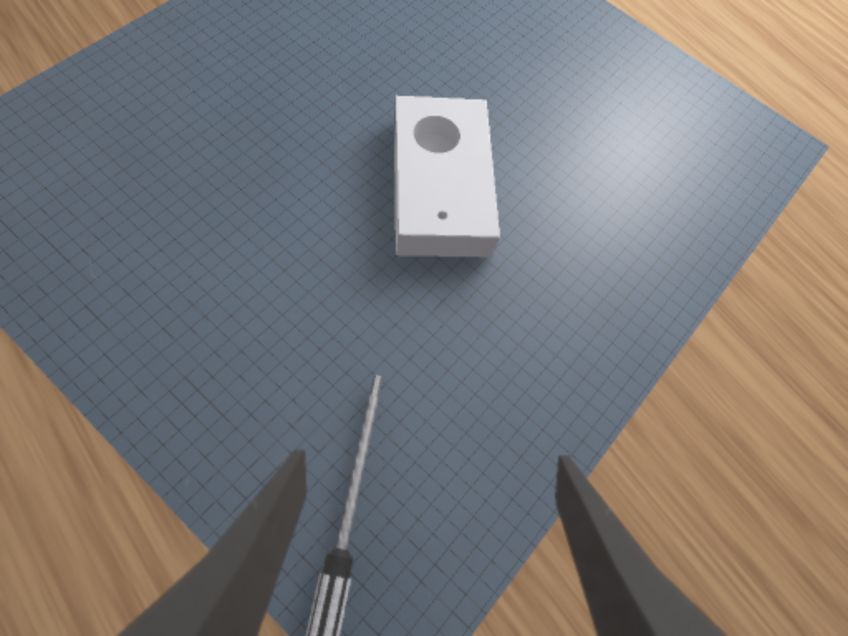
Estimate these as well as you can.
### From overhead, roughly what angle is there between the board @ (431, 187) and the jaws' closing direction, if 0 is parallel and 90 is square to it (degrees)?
87°

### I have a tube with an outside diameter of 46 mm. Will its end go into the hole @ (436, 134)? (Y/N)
N

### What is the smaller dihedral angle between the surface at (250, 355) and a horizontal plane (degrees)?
0°

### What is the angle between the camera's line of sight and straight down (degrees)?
24°

